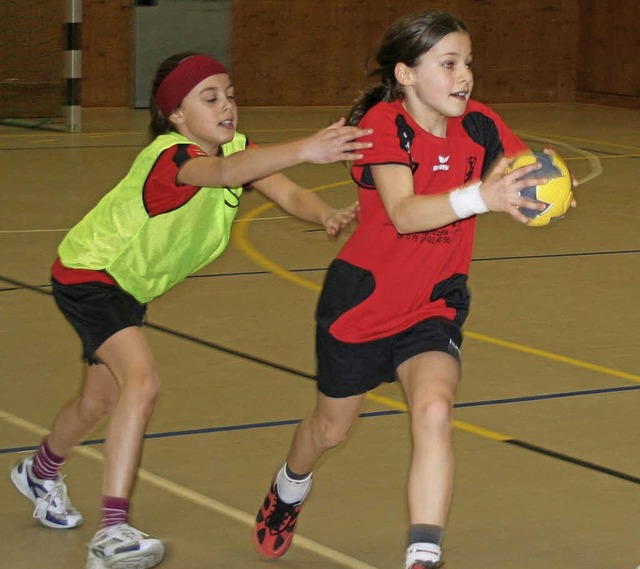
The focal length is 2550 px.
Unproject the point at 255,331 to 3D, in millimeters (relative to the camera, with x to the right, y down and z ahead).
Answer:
(-274, 200, 10827)

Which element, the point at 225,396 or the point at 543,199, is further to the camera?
the point at 225,396

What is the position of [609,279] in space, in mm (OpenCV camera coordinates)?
(1483, -26, 13052)

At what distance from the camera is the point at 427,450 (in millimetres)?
5577

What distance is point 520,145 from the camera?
249 inches

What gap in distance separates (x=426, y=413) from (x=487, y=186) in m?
0.53

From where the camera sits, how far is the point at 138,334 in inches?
255

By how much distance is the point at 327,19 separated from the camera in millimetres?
30424

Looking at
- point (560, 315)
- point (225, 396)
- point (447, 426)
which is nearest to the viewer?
point (447, 426)

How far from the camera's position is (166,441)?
319 inches

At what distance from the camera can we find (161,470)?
24.9 feet

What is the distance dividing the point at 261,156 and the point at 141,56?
22693mm

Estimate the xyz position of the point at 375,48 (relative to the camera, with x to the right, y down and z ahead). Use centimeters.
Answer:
(14, -60, 645)

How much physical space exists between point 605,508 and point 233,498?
40.8 inches

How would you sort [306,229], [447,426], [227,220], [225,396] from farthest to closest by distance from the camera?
[306,229] > [225,396] > [227,220] > [447,426]

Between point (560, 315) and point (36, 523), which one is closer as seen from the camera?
point (36, 523)

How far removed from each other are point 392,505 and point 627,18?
2506 centimetres

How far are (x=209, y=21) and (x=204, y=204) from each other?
22560mm

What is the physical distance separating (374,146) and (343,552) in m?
1.13

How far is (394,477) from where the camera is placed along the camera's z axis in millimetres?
7526

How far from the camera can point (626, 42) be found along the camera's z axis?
104 feet

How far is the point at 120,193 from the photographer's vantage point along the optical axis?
6613mm
